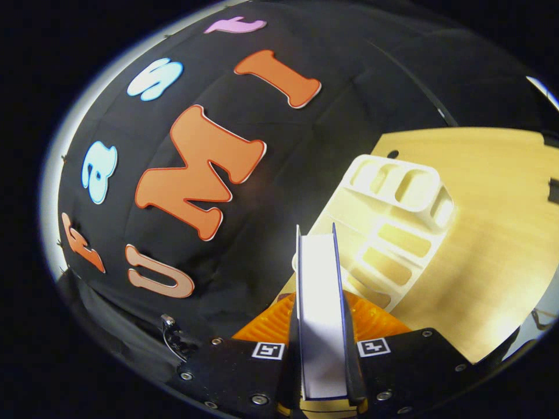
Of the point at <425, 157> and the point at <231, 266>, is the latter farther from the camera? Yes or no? Yes
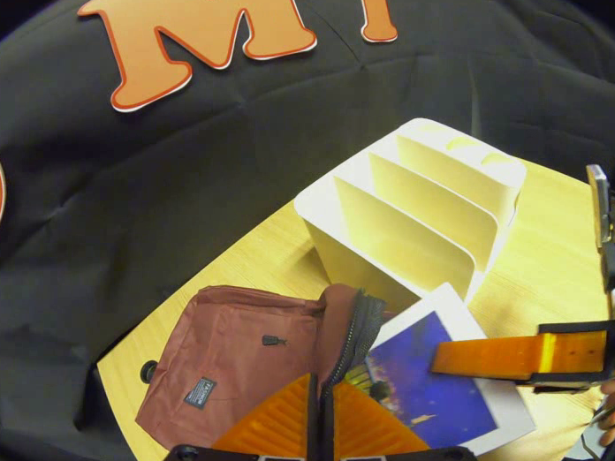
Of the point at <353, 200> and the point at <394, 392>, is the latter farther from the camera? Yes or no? No
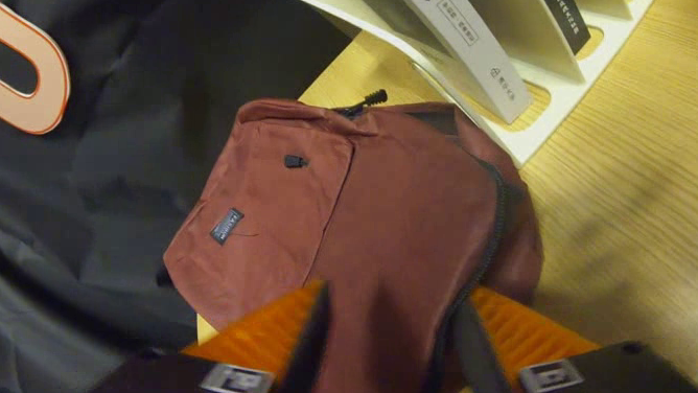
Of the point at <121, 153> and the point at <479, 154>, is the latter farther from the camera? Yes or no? No
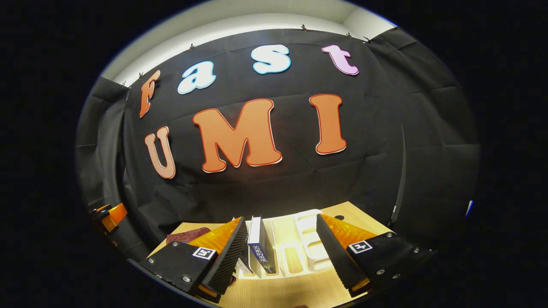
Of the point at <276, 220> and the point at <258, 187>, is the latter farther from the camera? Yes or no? Yes
